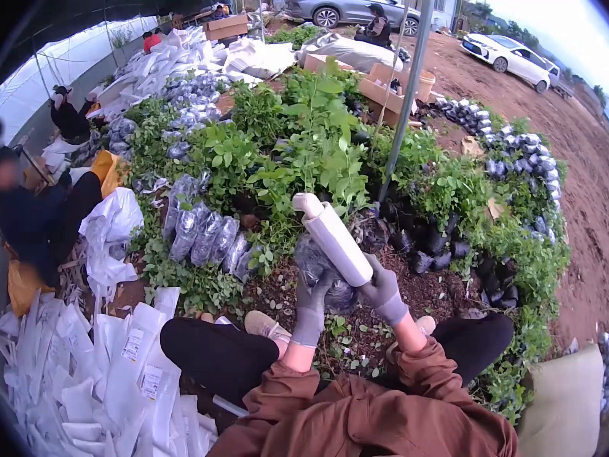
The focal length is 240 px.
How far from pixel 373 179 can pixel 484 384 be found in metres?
0.953

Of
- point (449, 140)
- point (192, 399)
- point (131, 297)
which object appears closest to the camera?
point (192, 399)

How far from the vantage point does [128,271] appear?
808mm

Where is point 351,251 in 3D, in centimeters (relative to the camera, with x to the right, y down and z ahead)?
(7.6, 3.7, 37.4)

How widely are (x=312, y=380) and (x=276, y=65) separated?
253.7 centimetres

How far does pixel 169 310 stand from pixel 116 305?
0.369 metres

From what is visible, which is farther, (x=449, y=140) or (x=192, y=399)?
(x=449, y=140)

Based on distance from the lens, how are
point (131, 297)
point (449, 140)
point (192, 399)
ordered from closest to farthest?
1. point (192, 399)
2. point (131, 297)
3. point (449, 140)

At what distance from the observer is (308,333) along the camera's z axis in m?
0.389

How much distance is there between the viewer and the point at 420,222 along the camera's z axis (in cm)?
93.1

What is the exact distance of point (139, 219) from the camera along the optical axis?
3.082ft

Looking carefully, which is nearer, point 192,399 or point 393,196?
point 192,399

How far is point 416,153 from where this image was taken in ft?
2.551

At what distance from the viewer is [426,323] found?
0.755 m

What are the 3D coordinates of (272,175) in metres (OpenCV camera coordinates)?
(-0.094, -0.158, 0.678)

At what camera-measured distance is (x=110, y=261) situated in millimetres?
830

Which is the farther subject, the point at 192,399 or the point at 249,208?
the point at 249,208

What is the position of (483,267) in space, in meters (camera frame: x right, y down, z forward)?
(0.883, 0.189, 0.900)

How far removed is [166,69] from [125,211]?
1.485 meters

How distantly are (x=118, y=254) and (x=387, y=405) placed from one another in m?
1.139

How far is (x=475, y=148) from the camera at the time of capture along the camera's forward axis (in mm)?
1455

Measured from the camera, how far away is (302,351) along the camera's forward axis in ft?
1.229

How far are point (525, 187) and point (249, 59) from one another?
2.561 m
